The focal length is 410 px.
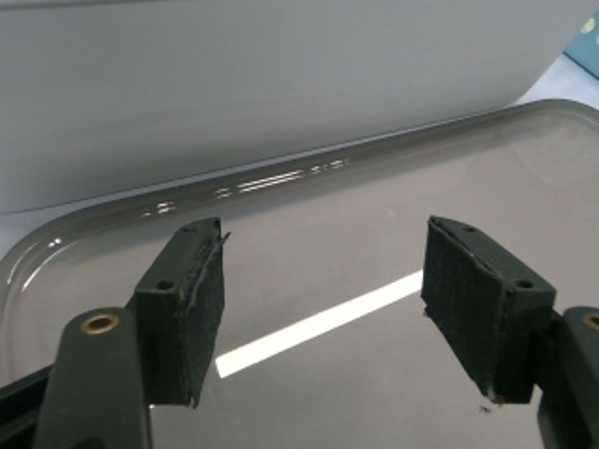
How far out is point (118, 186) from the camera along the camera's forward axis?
0.145m

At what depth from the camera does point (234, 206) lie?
157 millimetres

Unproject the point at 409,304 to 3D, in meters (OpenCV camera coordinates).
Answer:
(0.039, 0.029, 0.148)

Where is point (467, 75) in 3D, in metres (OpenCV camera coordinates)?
(0.075, -0.067, 0.185)

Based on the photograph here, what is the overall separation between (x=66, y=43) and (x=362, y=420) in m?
0.129

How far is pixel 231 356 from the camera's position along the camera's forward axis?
0.125 m

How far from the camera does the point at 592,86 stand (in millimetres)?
272

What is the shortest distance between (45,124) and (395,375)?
12.9cm

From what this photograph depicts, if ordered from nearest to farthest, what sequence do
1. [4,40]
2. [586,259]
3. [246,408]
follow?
[4,40], [246,408], [586,259]

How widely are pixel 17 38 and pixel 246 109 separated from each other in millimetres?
69

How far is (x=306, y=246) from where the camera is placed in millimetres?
154

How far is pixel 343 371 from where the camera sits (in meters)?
0.129

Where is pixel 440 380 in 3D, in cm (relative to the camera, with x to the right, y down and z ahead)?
(4.6, 5.1, 13.3)

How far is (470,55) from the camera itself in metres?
0.174

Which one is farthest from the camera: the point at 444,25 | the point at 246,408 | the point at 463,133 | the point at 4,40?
the point at 463,133

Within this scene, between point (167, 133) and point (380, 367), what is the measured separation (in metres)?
0.104

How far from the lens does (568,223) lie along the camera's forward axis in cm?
18.8

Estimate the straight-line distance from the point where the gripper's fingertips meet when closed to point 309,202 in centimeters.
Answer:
5.5

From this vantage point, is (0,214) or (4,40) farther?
(0,214)

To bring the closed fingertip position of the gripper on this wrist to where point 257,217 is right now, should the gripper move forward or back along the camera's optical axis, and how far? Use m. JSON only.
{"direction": "forward", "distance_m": 0.043}

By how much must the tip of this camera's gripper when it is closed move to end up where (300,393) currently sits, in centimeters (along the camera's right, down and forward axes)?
(-0.5, 4.3, 0.8)

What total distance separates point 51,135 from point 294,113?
8.2 centimetres

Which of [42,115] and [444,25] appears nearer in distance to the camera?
[42,115]

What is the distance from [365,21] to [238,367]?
0.117 meters

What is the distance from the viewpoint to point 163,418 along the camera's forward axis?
111mm

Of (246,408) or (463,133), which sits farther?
(463,133)

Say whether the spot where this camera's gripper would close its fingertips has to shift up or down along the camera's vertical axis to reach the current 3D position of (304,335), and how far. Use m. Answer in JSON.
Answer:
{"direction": "down", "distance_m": 0.029}
